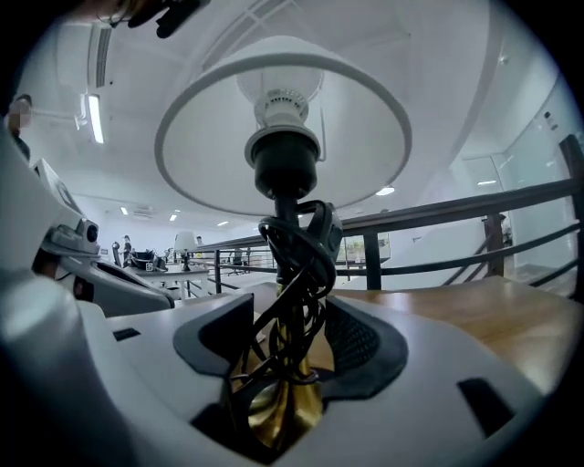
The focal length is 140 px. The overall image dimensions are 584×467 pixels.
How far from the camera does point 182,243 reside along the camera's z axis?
3.713 feet

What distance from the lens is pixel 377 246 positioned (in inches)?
20.43

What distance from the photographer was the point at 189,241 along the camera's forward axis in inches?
46.43

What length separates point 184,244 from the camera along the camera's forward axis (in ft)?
3.72

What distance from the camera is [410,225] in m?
0.46

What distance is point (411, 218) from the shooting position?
0.44 m

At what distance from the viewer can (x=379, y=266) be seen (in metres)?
0.50

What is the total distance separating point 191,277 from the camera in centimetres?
109.5

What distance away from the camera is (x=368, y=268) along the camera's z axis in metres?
0.53
